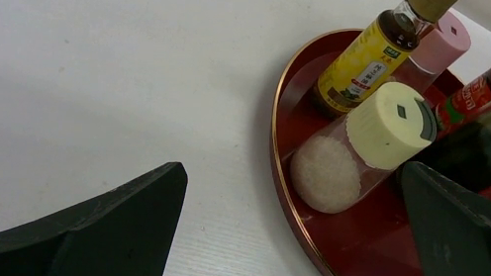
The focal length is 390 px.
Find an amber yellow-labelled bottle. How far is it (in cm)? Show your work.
Location: (385, 44)
Edge pixels: (369, 25), (403, 59)
Span in pixels = √((403 - 369)² + (59 - 25)²) = 48 px
Real span ≈ 3.6 cm
Distance from the camera = focal length × real span / span in pixels = 390 × 3.6 / 48 = 29.2 cm
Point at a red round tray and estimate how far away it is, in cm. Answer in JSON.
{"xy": [361, 246], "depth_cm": 30.2}
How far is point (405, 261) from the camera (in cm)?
31.5
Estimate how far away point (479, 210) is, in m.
0.09
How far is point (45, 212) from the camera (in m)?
0.22
